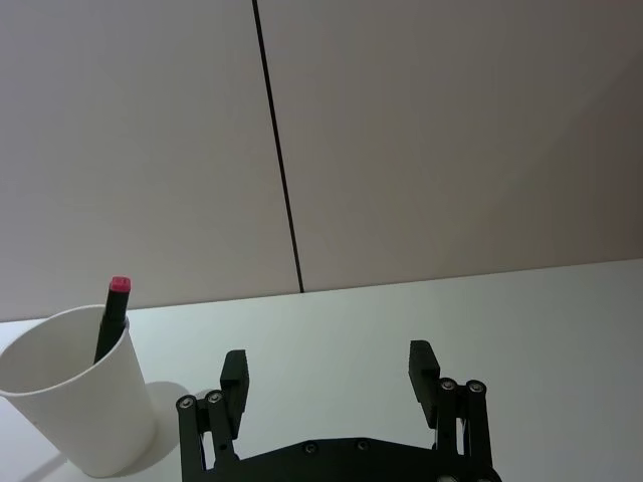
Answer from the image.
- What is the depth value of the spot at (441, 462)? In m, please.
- 0.110 metres
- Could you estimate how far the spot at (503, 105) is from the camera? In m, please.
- 0.386 metres
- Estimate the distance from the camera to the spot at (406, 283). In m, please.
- 0.487 metres
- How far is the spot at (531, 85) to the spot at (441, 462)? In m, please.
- 0.381 metres
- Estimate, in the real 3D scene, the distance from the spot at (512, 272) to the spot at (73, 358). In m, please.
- 0.472 metres
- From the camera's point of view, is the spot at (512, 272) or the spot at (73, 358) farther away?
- the spot at (512, 272)
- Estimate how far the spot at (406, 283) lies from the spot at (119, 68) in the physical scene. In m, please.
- 0.381 metres
